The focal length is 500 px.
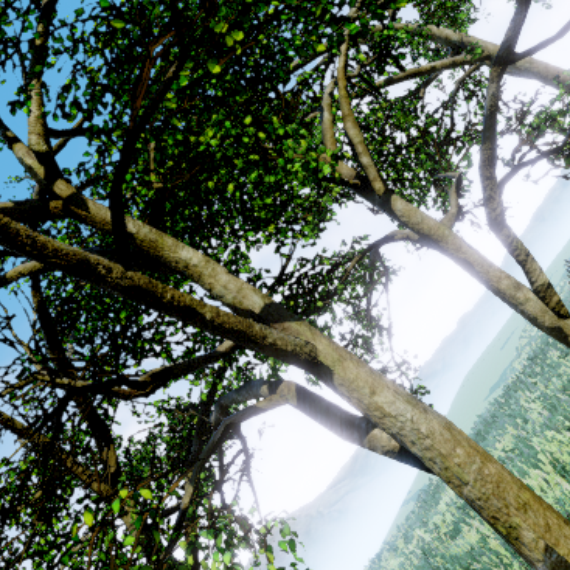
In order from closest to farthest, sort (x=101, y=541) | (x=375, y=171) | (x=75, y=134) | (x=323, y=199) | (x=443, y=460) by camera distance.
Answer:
(x=443, y=460) → (x=101, y=541) → (x=75, y=134) → (x=375, y=171) → (x=323, y=199)

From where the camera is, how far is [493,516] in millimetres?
5290

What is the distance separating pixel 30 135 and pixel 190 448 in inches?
340

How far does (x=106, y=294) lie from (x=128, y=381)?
17.7ft

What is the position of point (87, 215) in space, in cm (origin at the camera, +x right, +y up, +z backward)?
(-286, 101, -676)

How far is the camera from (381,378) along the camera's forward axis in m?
5.98

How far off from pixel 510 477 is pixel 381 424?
47.3 inches

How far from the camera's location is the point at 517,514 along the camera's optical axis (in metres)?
5.19

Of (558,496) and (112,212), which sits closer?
(112,212)

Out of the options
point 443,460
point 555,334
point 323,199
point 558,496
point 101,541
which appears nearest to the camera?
point 443,460

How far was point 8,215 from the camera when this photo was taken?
6.77 m

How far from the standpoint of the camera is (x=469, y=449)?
17.9ft

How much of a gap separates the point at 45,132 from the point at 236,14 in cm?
406

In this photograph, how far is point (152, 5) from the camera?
16.8ft

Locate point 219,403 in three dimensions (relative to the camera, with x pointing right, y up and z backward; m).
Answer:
(-1.26, -2.07, -9.34)

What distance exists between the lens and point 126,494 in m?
5.97

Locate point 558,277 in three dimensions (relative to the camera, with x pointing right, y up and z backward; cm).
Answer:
(3646, 189, -7458)

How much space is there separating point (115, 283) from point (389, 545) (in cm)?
4855

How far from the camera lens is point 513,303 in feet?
30.7

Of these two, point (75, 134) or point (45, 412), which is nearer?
point (45, 412)

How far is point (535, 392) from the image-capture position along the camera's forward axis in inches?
1317

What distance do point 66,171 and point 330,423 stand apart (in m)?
13.8

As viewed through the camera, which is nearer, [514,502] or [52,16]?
[514,502]
